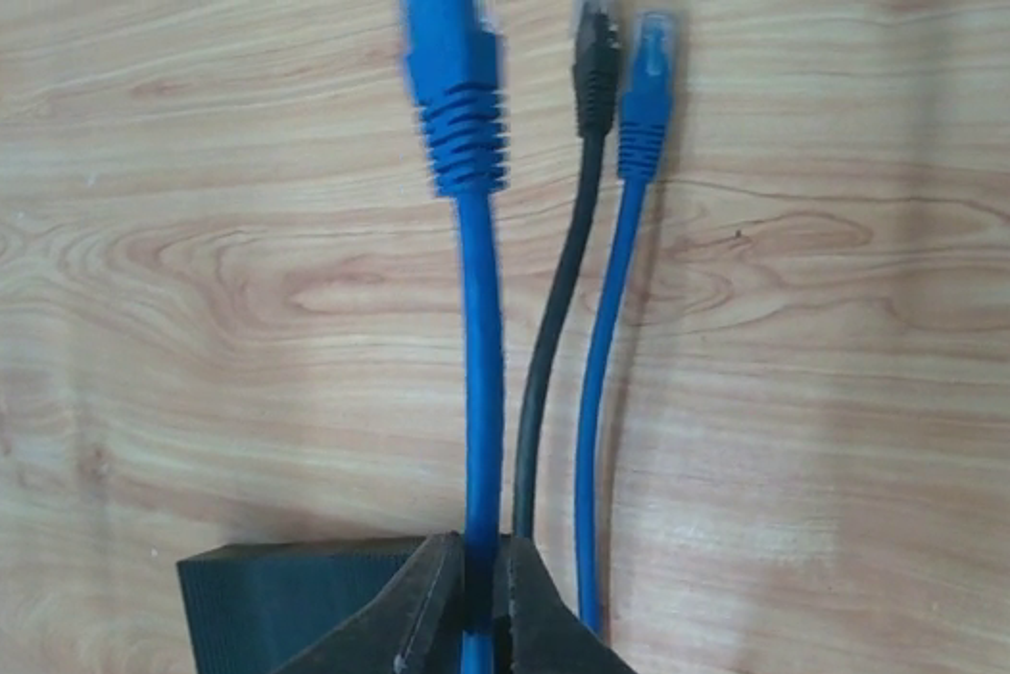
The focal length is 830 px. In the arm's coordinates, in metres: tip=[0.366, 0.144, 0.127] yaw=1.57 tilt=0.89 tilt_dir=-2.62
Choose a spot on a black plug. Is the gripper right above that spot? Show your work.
Black plug: pixel (592, 41)
Where the gripper would land: (686, 472)
Offset right in the picture ≈ -0.022 m
Offset up in the picture ≈ 0.120 m
Picture right, in the arm's axes = (cos(yaw), sin(yaw)) = (cos(1.57), sin(1.57)) = (0.001, 1.000)
Picture up, in the arm's axes = (-sin(yaw), cos(yaw)) = (-1.000, 0.001)
Move = offset right × picture right + offset up × picture up = -0.022 × (0.001, 1.000) + 0.120 × (-1.000, 0.001) = (-0.120, -0.022) m
New position = tip + move = (0.366, 0.144) + (-0.120, -0.022) = (0.246, 0.122) m
Distance to move = √((-0.120)² + (-0.022)²) = 0.122 m
Lined up (within 0.02 m)? 0.122 ≥ 0.02, so no
